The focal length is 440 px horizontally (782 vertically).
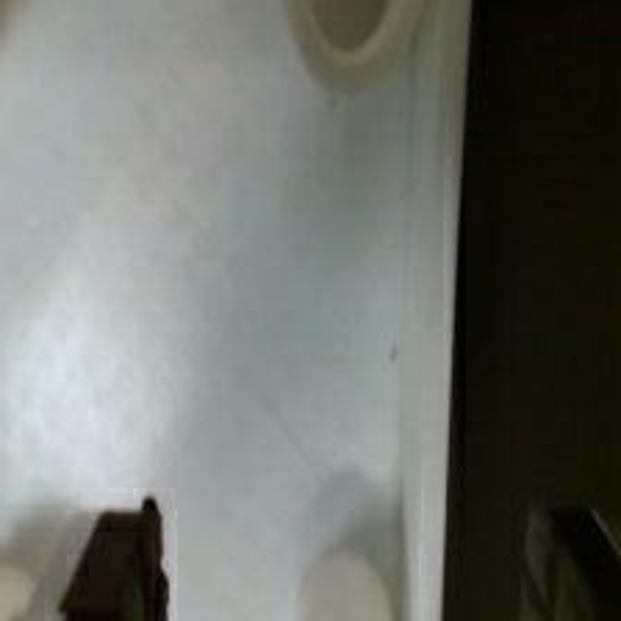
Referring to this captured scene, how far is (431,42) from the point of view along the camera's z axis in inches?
4.94

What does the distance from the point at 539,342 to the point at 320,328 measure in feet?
0.23

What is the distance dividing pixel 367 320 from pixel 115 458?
87mm

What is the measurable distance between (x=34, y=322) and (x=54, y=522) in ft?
0.13

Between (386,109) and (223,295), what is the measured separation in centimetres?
6.0

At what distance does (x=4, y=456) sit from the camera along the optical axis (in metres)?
0.14

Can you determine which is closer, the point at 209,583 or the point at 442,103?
the point at 442,103

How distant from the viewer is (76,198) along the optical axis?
5.27 inches

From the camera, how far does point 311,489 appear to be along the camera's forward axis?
0.480ft

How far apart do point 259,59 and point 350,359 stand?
0.06 metres

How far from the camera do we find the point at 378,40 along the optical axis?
0.408 feet

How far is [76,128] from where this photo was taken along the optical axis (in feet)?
0.43

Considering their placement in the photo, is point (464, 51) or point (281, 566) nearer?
point (464, 51)

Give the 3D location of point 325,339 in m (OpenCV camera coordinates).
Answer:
(0.003, 0.006, 0.140)

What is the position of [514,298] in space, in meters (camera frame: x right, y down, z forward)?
(0.064, -0.001, 0.140)

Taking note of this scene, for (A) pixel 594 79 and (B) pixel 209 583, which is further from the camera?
(B) pixel 209 583

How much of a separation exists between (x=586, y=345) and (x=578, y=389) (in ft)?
0.04

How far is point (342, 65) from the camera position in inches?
4.96

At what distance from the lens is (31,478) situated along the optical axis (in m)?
0.15

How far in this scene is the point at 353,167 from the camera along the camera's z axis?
0.13 m

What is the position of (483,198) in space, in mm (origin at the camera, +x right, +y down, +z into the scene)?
(52, -19, 135)
